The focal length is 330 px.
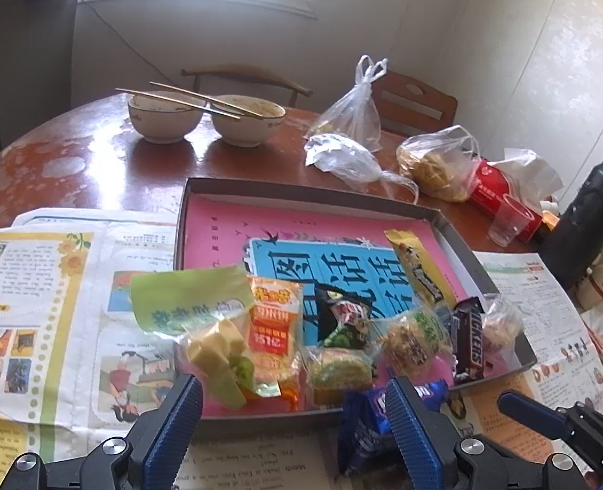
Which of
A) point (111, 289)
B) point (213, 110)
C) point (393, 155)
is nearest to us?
point (111, 289)

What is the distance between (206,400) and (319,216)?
0.778ft

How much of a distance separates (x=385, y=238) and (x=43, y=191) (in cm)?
39.8

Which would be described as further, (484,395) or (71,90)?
(71,90)

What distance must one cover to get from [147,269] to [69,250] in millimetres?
79

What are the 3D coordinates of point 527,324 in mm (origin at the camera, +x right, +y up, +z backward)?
(297, -93, -349)

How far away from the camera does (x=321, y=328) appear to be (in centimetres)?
22.8

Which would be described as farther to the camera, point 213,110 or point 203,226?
point 213,110

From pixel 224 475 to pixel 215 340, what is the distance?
8.1cm

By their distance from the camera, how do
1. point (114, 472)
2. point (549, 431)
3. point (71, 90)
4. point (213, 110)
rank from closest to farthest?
1. point (114, 472)
2. point (549, 431)
3. point (213, 110)
4. point (71, 90)

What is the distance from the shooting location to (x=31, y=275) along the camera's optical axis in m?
0.205

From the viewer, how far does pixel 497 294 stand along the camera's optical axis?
10.86 inches

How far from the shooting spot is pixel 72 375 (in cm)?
16.2

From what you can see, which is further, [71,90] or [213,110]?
[71,90]

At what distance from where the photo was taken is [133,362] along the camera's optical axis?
7.31 inches

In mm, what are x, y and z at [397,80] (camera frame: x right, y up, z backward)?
(376, 663, -1159)

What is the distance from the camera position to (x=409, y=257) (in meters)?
0.277

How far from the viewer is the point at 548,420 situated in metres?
0.146

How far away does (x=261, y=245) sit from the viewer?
29.4cm

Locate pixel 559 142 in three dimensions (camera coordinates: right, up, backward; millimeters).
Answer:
(834, 373, -800)

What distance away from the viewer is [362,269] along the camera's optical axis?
30.7 centimetres

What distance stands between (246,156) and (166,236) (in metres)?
0.216

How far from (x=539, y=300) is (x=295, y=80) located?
47.39 inches
